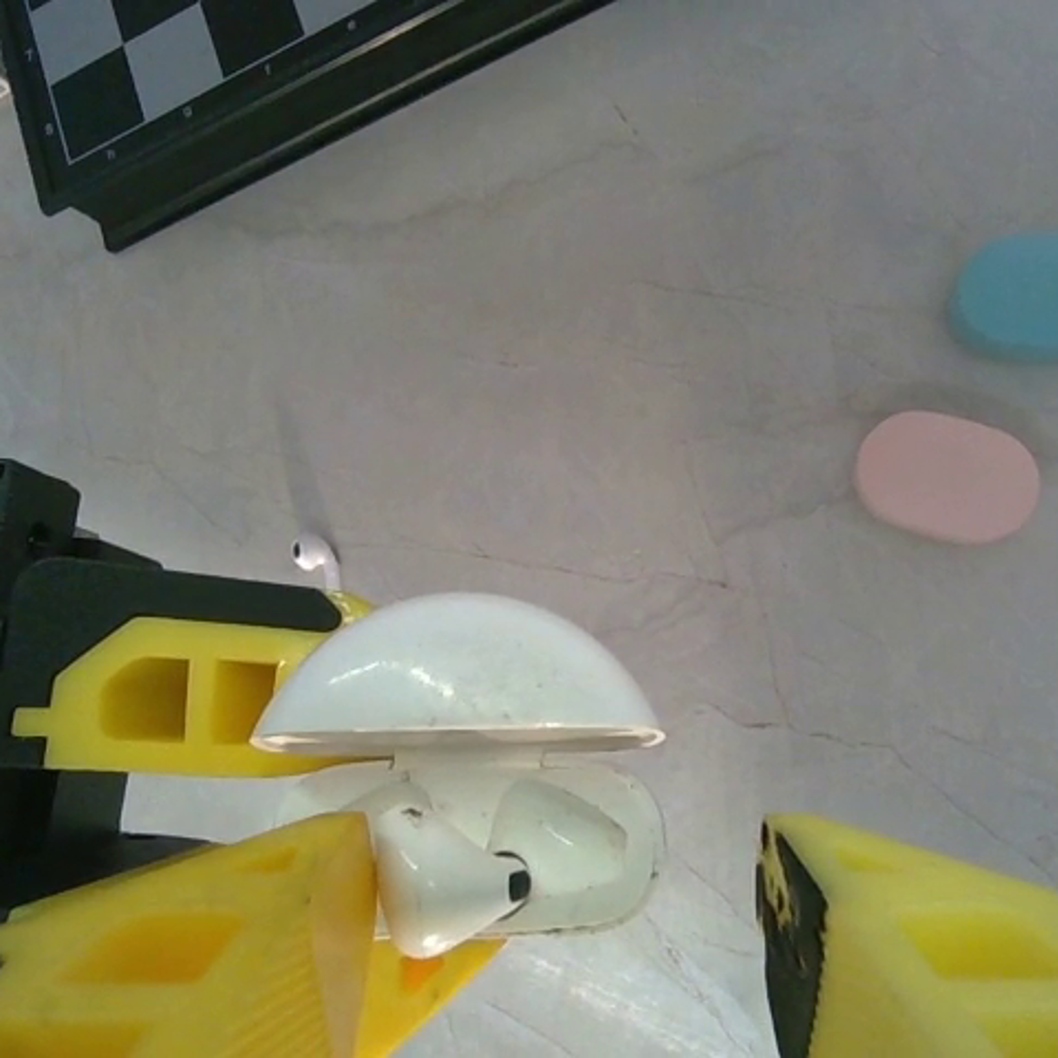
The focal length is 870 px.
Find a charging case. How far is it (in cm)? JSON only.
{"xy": [519, 849], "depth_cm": 10.2}
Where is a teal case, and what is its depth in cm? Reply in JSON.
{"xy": [1048, 294], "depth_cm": 29.3}
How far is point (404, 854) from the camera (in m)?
0.102
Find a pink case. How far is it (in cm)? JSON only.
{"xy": [946, 474], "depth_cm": 29.5}
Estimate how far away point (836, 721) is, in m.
0.316
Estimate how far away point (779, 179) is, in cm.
34.3
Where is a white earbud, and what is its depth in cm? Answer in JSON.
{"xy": [435, 878], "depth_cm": 10.0}
